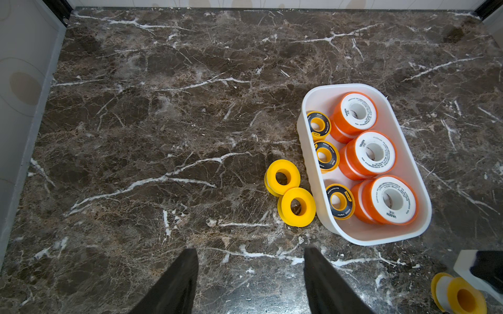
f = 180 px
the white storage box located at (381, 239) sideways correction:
right 17.9 centimeters
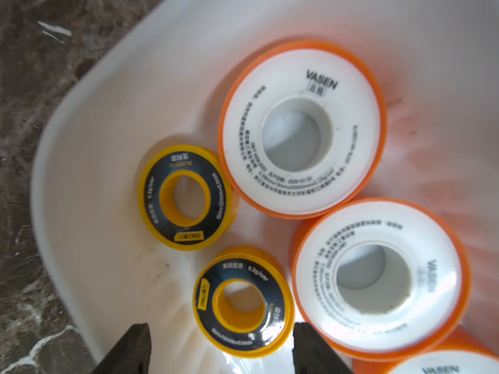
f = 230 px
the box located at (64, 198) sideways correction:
left 6.5 centimeters
